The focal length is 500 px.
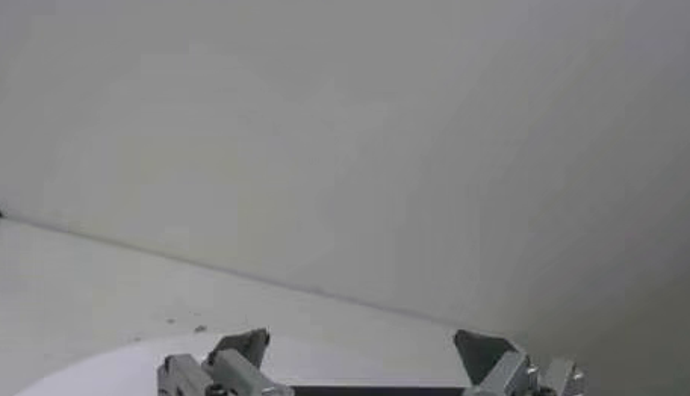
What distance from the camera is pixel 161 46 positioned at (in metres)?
0.56

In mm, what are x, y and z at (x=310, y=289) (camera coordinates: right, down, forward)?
(-41, 109, 585)

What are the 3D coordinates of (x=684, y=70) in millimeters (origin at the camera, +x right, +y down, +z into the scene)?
(344, -129, 508)

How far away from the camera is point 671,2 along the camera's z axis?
0.50m

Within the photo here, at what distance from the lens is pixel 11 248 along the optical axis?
53.4 cm

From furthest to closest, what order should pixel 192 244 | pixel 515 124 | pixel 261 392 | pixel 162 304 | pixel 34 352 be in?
1. pixel 192 244
2. pixel 515 124
3. pixel 162 304
4. pixel 34 352
5. pixel 261 392

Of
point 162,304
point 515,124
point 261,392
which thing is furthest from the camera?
point 515,124

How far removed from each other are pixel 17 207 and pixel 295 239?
355 mm

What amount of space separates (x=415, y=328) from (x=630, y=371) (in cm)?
26.2

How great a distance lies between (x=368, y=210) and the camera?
564 millimetres

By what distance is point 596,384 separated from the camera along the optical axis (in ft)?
1.90

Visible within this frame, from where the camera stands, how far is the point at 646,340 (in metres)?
0.56

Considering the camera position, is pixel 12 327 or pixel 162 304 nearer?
pixel 12 327

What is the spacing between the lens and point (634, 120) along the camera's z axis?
0.52 m

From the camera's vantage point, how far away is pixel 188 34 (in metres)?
0.56

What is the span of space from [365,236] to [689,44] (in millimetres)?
383

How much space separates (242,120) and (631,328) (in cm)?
50.3

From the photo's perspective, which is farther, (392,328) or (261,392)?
(392,328)

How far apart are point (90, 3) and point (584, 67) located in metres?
0.54

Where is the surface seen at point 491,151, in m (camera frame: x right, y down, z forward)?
(0.158, -0.049, 0.540)

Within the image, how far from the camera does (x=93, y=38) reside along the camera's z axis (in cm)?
57.0

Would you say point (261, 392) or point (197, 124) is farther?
point (197, 124)

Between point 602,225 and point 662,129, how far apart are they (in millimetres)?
115
